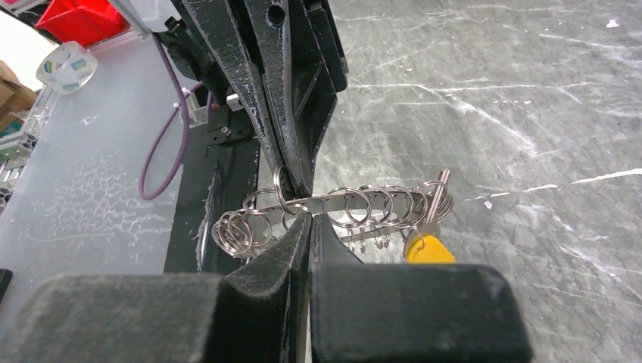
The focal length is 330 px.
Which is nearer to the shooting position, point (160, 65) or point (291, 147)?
point (291, 147)

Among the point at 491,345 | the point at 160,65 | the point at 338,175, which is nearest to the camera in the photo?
the point at 491,345

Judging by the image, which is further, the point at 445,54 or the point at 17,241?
the point at 17,241

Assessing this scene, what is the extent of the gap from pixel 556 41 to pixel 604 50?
4.7 centimetres

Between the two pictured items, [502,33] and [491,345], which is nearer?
[491,345]

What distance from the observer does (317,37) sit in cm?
17.7

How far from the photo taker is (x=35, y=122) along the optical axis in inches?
26.73

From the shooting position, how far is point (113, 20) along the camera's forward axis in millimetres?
727

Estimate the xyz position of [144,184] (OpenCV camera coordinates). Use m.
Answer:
(-0.268, 0.007, 0.481)

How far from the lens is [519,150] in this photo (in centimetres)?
33.0

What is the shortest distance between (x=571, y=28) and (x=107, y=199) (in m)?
0.662

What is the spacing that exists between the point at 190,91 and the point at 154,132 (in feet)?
0.290

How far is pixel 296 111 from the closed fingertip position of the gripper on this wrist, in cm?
5.2

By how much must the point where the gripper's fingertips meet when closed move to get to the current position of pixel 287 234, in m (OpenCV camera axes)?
(-0.008, 0.000, -0.035)

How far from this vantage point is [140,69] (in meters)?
0.641

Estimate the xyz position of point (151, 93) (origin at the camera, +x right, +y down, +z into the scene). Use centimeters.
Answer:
(-31.5, -15.6, 58.7)

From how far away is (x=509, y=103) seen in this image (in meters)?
0.359

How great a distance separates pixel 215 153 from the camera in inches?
18.19

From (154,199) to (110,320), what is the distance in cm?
48.4

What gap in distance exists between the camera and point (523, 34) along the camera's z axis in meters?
0.394

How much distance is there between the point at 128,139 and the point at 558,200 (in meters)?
0.605

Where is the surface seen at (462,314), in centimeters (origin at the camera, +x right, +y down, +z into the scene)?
(1.3, 1.3, 3.1)

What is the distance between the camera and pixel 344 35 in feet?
1.630

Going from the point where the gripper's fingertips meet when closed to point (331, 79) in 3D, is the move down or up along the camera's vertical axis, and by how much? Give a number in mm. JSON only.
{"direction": "up", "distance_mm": 78}

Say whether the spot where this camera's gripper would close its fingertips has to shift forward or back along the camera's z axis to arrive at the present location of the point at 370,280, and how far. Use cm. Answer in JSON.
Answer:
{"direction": "back", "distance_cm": 11.6}

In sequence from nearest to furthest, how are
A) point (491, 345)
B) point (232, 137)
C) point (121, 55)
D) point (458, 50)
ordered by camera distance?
point (491, 345), point (458, 50), point (232, 137), point (121, 55)

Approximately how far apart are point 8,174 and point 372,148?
0.704 meters
